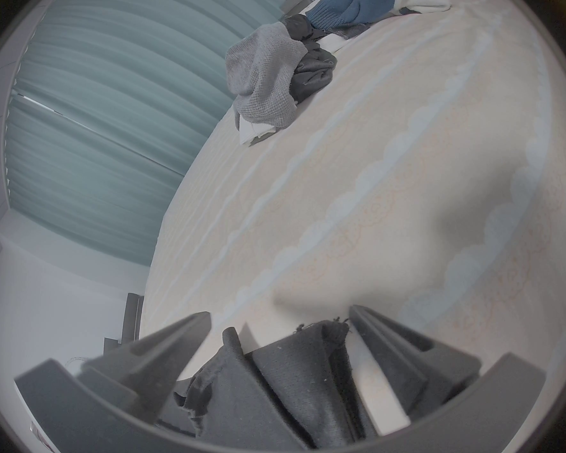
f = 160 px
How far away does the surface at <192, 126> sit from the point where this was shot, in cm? approximately 106.7 cm
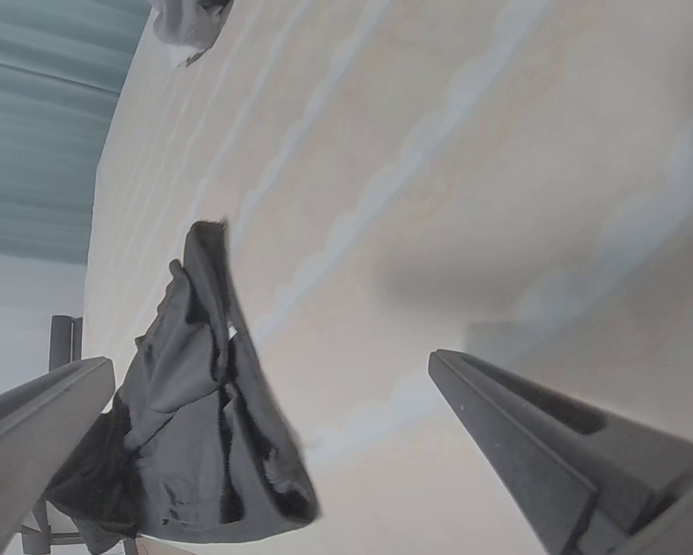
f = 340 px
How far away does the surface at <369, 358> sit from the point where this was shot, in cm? approximately 14.7 cm
